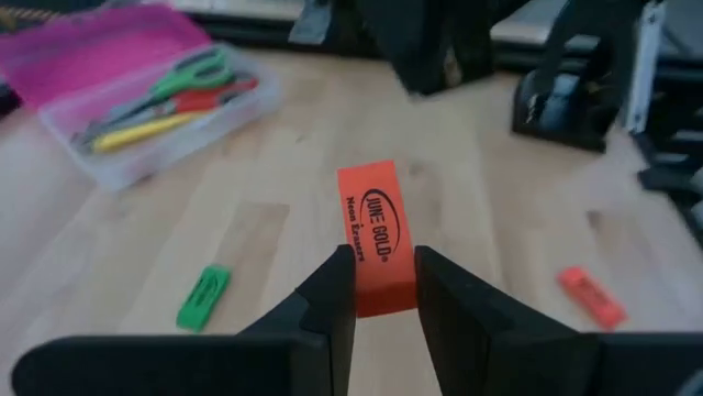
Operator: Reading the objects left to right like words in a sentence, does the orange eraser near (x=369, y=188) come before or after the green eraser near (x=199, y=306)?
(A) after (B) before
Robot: A
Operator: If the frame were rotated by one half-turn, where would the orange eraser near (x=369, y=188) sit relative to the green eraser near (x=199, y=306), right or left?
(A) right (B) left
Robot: B
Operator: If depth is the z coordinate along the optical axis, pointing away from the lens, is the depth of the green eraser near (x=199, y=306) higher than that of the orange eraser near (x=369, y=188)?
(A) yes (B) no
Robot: A
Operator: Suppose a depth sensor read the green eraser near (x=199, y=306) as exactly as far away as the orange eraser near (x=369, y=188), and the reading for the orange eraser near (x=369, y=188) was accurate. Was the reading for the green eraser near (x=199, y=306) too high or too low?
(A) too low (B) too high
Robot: A
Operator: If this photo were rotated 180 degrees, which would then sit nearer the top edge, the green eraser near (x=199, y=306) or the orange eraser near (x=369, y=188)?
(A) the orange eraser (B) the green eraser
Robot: B
